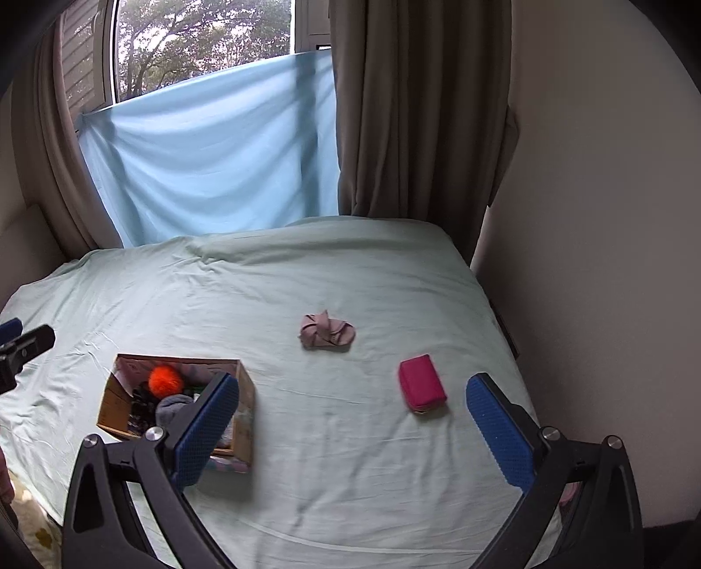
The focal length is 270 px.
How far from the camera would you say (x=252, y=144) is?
2.788 ft

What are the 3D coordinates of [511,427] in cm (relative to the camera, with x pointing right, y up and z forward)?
(5.4, -4.3, 7.1)

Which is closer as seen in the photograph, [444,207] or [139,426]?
[139,426]

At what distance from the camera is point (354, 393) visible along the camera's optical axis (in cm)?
48.3

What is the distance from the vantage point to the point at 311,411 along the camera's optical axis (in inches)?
18.06

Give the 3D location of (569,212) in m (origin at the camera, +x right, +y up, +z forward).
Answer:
(0.536, 0.211, 0.465)

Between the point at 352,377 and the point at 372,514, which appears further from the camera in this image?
the point at 352,377

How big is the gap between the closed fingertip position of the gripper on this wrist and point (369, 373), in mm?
401

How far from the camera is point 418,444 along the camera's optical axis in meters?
0.404

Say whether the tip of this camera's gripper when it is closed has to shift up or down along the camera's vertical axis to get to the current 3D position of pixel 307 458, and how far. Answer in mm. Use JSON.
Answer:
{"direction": "down", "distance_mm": 234}

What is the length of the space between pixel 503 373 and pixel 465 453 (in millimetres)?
193

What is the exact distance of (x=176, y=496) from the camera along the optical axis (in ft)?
0.143

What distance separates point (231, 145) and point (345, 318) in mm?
805

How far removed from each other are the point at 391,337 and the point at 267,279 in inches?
14.37

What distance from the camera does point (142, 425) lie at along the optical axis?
1.138ft

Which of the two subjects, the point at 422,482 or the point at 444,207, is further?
the point at 444,207

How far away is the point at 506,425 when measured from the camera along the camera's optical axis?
0.242 ft

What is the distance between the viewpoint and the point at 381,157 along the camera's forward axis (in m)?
0.723

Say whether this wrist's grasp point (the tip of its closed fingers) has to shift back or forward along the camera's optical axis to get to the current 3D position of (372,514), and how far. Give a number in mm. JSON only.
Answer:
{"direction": "forward", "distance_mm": 192}

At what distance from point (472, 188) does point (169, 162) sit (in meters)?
1.199

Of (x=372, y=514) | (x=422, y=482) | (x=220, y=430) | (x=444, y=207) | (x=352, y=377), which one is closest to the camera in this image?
(x=220, y=430)

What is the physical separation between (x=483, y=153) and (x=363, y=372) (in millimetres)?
794

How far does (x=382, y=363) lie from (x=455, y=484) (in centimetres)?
28.0

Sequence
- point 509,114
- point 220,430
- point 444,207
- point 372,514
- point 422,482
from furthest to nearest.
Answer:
point 444,207 > point 509,114 > point 422,482 > point 372,514 > point 220,430

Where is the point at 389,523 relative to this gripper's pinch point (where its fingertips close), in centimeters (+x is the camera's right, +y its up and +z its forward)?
(6.0, -31.4, 17.8)

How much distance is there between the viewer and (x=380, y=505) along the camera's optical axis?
33.2 cm

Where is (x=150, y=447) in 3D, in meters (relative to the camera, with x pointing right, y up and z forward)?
(-0.063, -0.047, 0.058)
